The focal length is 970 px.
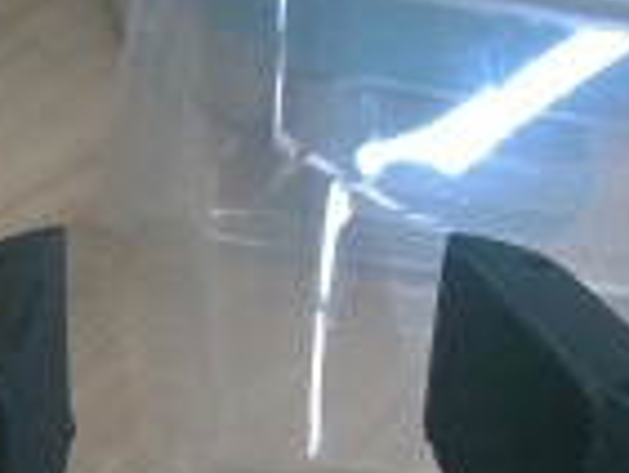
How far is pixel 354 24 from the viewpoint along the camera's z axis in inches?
8.04

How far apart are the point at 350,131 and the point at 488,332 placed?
13.5cm

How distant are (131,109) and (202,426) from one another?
3.28 inches

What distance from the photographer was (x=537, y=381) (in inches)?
3.49

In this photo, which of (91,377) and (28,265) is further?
(91,377)

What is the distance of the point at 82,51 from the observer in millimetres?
243

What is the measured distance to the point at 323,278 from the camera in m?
0.223

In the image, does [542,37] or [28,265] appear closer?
[28,265]

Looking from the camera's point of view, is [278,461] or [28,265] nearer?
[28,265]

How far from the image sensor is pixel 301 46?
21.1 centimetres

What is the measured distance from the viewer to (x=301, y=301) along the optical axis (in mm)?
218

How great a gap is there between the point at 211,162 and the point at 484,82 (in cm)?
6.4

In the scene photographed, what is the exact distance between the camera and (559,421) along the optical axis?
8.4cm

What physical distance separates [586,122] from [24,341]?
177 mm

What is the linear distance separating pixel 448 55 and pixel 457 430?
0.121 metres

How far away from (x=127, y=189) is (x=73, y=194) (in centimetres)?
1.3

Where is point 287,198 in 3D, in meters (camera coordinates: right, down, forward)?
(-0.007, -0.009, 0.232)

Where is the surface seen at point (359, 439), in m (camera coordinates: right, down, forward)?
(0.009, 0.042, 0.203)

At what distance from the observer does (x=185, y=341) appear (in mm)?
204

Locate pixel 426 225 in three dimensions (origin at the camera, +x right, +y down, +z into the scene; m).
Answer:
(0.025, -0.002, 0.239)

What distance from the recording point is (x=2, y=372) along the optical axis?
0.075 metres
